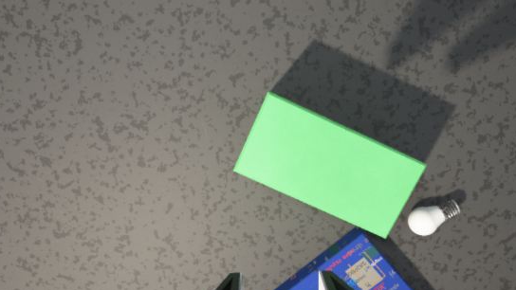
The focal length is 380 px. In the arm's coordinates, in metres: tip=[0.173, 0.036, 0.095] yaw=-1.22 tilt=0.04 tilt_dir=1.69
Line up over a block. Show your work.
Block: at (328, 165)
Going straight down, the gripper lands at: (278, 183)
Gap right in the picture ≈ 0.033 m
Gap up in the picture ≈ 0.029 m
Picture right, in the arm's axes = (cos(yaw), sin(yaw)) = (cos(-1.22), sin(-1.22)) = (0.344, -0.939)
Picture up, in the arm's axes = (-sin(yaw), cos(yaw)) = (0.939, 0.344)
Move = gap right * picture right + gap up * picture up = 0.033 * (0.344, -0.939) + 0.029 * (0.939, 0.344) = (0.039, -0.021) m
Goal = tip + move = (0.173, 0.036) + (0.039, -0.021) = (0.212, 0.015) m
Distance to move = sqrt(0.039^2 + (-0.021)^2) = 0.044 m
Lined up already (within 0.02 m)? 0.044 >= 0.02, so no
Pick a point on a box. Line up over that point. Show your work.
Box: at (360, 271)
Going straight down, the gripper lands at: (278, 183)
Gap right in the picture ≈ 0.069 m
Gap up in the picture ≈ -0.073 m
Picture right, in the arm's axes = (cos(yaw), sin(yaw)) = (cos(-1.22), sin(-1.22)) = (0.344, -0.939)
Picture up, in the arm's axes = (-sin(yaw), cos(yaw)) = (0.939, 0.344)
Move = gap right * picture right + gap up * picture up = 0.069 * (0.344, -0.939) + (-0.073) * (0.939, 0.344) = (-0.045, -0.090) m
Goal = tip + move = (0.173, 0.036) + (-0.045, -0.090) = (0.128, -0.054) m
Distance to move = sqrt((-0.045)^2 + (-0.090)^2) = 0.101 m
Lined up already (within 0.02 m)? 0.101 >= 0.02, so no
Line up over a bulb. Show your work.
Bulb: at (432, 217)
Going straight down, the gripper lands at: (278, 183)
Gap right in the picture ≈ 0.125 m
Gap up in the picture ≈ -0.025 m
Picture right, in the arm's axes = (cos(yaw), sin(yaw)) = (cos(-1.22), sin(-1.22)) = (0.344, -0.939)
Picture up, in the arm's axes = (-sin(yaw), cos(yaw)) = (0.939, 0.344)
Move = gap right * picture right + gap up * picture up = 0.125 * (0.344, -0.939) + (-0.025) * (0.939, 0.344) = (0.020, -0.126) m
Goal = tip + move = (0.173, 0.036) + (0.020, -0.126) = (0.193, -0.090) m
Distance to move = sqrt(0.020^2 + (-0.126)^2) = 0.128 m
Lined up already (within 0.02 m)? 0.128 >= 0.02, so no
